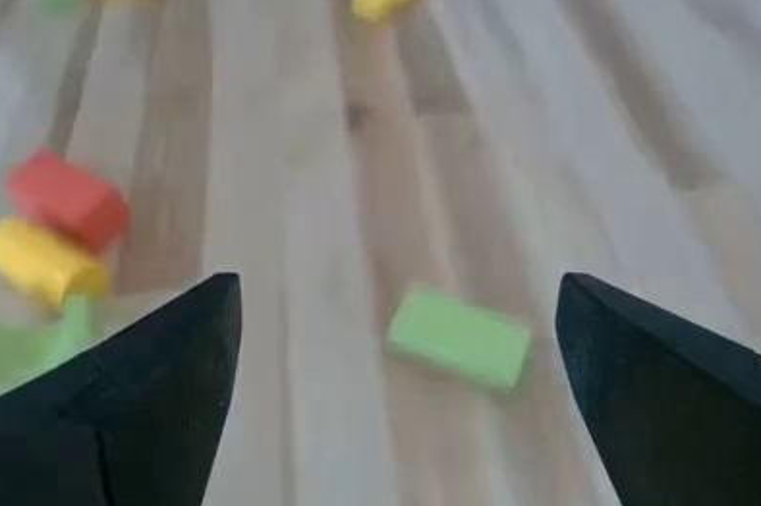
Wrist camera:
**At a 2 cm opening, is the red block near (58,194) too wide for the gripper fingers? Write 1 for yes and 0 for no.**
1

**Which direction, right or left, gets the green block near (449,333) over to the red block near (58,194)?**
left

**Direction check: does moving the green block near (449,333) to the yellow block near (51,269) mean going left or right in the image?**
left

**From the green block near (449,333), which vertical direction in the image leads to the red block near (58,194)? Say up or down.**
up

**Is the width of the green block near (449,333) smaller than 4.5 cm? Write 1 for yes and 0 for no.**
1

